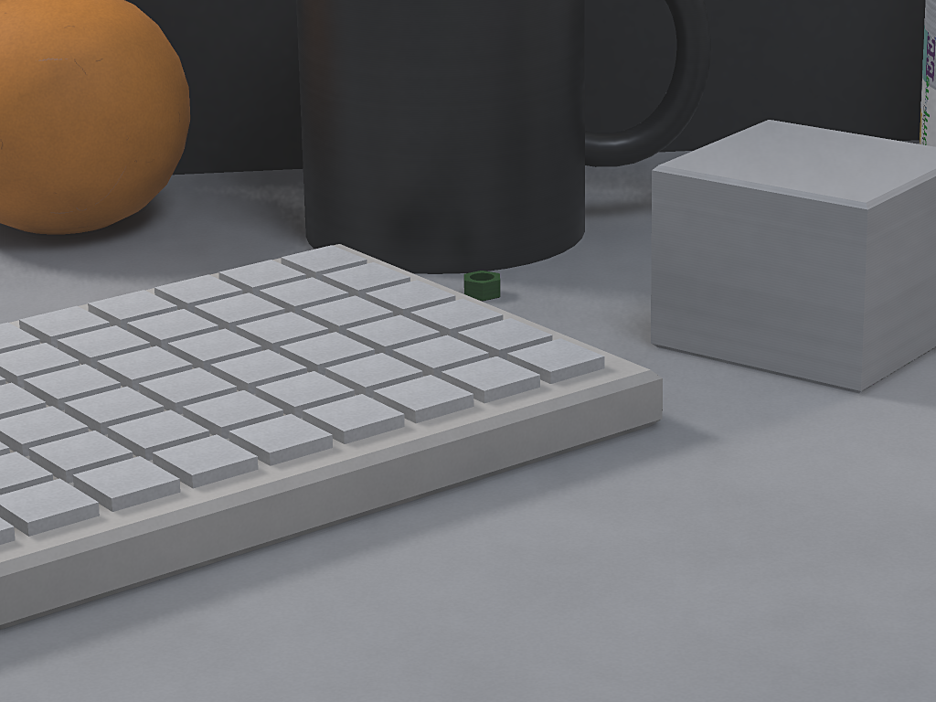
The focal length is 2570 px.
Input: I'm wondering how far the spot at pixel (x=775, y=469) is from the nut near (x=483, y=285). Give it in inches. Roughly is fine. Leave out the unit.
Output: 5
Input: From the camera, how far is the spot at pixel (x=775, y=469)? Give it in inches. Roughly is fine. Leave out the unit.
Output: 22
Input: which one closer to camera, the spot at pixel (x=652, y=66) or the block near (x=797, y=253)?
Output: block near (x=797, y=253)
Input: Is the nut near (x=483, y=285) more than 10 inches from where the picture was taken? True or false?
Output: True.
